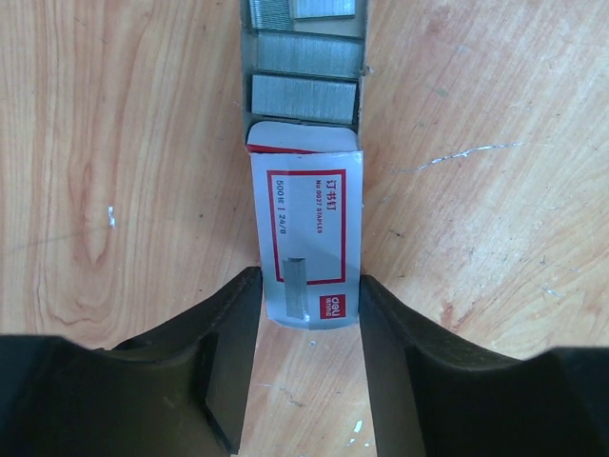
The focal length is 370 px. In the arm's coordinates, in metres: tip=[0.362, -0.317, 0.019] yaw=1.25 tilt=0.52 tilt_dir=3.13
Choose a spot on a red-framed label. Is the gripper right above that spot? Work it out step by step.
Red-framed label: pixel (309, 233)
Where the gripper would land: (308, 278)
Error right in the image: about 0.003 m
Error up in the image: about 0.024 m
Image right, in the arm's axes = (cos(yaw), sin(yaw)) = (cos(1.25), sin(1.25)) = (0.315, 0.949)
Image up, in the arm's axes = (-sin(yaw), cos(yaw)) = (-0.949, 0.315)
Move = error right * image right + error up * image up = 0.003 * (0.315, 0.949) + 0.024 * (-0.949, 0.315) = (-0.022, 0.010) m
New position = tip + move = (0.362, -0.317) + (-0.022, 0.010) = (0.340, -0.307) m
Distance to move = sqrt((-0.022)^2 + 0.010^2) = 0.024 m
Lined up (within 0.02 m)? 0.024 >= 0.02, so no
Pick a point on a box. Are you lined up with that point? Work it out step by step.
Box: pixel (306, 190)
Where the gripper would land: (308, 278)
Error right in the image: about 0.001 m
Error up in the image: about 0.039 m
Image right, in the arm's axes = (cos(yaw), sin(yaw)) = (cos(1.25), sin(1.25)) = (0.315, 0.949)
Image up, in the arm's axes = (-sin(yaw), cos(yaw)) = (-0.949, 0.315)
Move = error right * image right + error up * image up = 0.001 * (0.315, 0.949) + 0.039 * (-0.949, 0.315) = (-0.037, 0.013) m
New position = tip + move = (0.362, -0.317) + (-0.037, 0.013) = (0.325, -0.304) m
Distance to move = sqrt((-0.037)^2 + 0.013^2) = 0.039 m
Lined up (within 0.02 m)? 0.039 >= 0.02, so no
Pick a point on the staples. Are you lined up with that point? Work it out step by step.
Staples: pixel (304, 100)
Where the gripper would land: (308, 278)
Error right in the image: about -0.002 m
Error up in the image: about 0.068 m
Image right, in the arm's axes = (cos(yaw), sin(yaw)) = (cos(1.25), sin(1.25)) = (0.315, 0.949)
Image up, in the arm's axes = (-sin(yaw), cos(yaw)) = (-0.949, 0.315)
Move = error right * image right + error up * image up = -0.002 * (0.315, 0.949) + 0.068 * (-0.949, 0.315) = (-0.065, 0.020) m
New position = tip + move = (0.362, -0.317) + (-0.065, 0.020) = (0.297, -0.297) m
Distance to move = sqrt((-0.065)^2 + 0.020^2) = 0.068 m
Lined up (within 0.02 m)? 0.068 >= 0.02, so no
